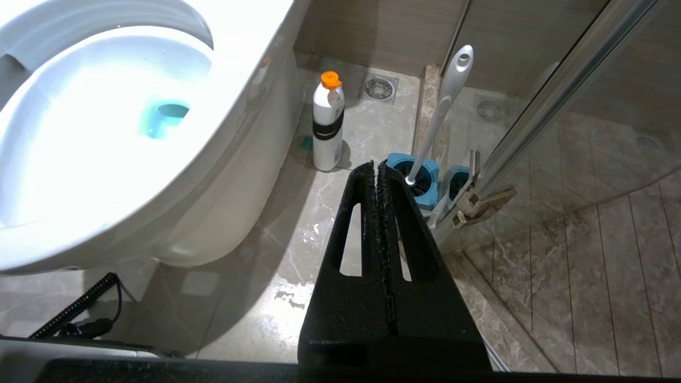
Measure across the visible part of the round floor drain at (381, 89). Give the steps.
Physical size ≈ 7.7 cm
Endpoints: (364, 89), (392, 89)
Size in the image = 392 − 364 = 28 px
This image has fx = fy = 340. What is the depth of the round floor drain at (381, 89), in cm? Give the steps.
Distance from the camera = focal length × physical size / size in the image = 340 × 7.7 / 28 = 93.5 cm
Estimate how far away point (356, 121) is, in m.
0.87
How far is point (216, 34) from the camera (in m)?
0.44
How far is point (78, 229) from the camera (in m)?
0.31
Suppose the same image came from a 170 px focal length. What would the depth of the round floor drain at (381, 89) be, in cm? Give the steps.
Distance from the camera = focal length × physical size / size in the image = 170 × 7.7 / 28 = 46.8 cm
